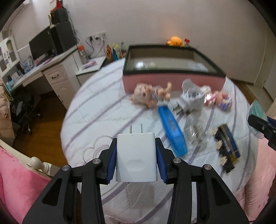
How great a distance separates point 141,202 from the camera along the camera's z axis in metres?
0.108

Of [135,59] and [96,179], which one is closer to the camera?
[96,179]

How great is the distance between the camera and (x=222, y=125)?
0.515 ft

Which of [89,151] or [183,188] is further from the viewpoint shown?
[89,151]

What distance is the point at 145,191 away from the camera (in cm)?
11.8

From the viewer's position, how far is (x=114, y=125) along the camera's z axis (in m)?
0.195

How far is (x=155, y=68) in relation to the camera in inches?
8.57

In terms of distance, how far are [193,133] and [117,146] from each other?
130mm

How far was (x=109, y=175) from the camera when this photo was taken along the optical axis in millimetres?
69

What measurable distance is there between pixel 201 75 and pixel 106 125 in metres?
0.246

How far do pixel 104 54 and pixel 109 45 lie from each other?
5.97 inches

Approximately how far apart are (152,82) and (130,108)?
7.9 centimetres

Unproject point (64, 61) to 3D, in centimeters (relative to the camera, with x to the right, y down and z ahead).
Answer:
(-69.5, -50.7, 77.7)

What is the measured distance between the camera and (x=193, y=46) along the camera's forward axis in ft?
3.648

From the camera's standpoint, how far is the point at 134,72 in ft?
0.722

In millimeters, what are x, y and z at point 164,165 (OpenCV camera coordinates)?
(22, 40, 73)

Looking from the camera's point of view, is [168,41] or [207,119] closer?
[207,119]
